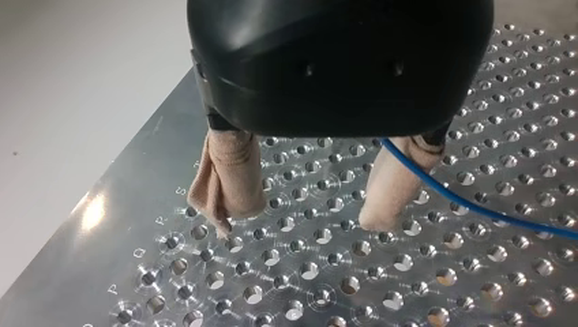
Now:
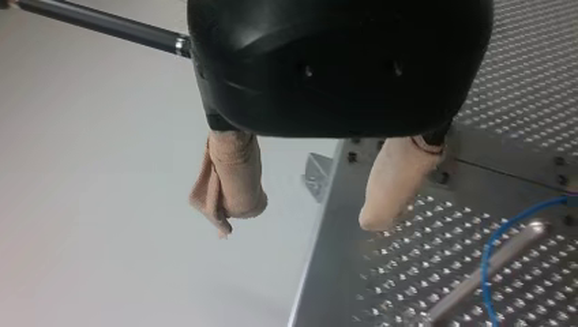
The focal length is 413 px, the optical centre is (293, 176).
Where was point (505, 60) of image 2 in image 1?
out of view
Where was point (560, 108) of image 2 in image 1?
out of view
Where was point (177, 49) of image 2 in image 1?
out of view
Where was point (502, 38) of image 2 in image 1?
out of view
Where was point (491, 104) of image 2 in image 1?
out of view
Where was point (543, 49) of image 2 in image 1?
out of view
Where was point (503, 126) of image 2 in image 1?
out of view
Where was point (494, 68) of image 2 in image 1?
out of view
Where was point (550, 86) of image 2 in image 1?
out of view
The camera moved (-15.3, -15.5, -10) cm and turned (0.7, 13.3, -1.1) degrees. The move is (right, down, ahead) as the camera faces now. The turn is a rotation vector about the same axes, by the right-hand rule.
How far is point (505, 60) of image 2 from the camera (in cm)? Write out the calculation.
Same point in image 1: out of view, so can't triangulate
Depth ~ 62.4 cm
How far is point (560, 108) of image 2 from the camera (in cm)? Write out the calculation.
Same point in image 1: out of view, so can't triangulate
Depth ~ 57.0 cm
